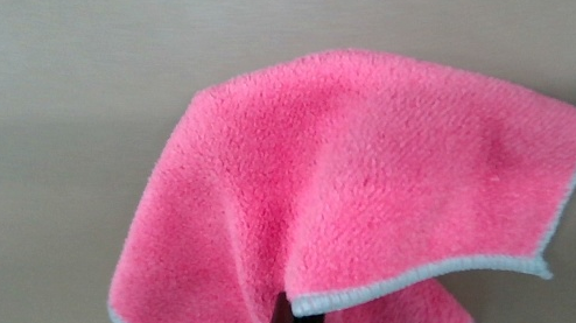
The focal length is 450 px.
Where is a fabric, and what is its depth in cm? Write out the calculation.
Location: (334, 177)
Endpoints: (153, 173), (547, 269)
Apparent size = sqrt((547 - 153)^2 + (269 - 173)^2) = 406 px
Physical size ≈ 14.2 cm
Distance = focal length * physical size / apparent size = 450 * 14.2 / 406 = 15.7 cm
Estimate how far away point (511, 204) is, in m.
0.151
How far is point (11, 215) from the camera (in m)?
0.218
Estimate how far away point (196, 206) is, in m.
0.162
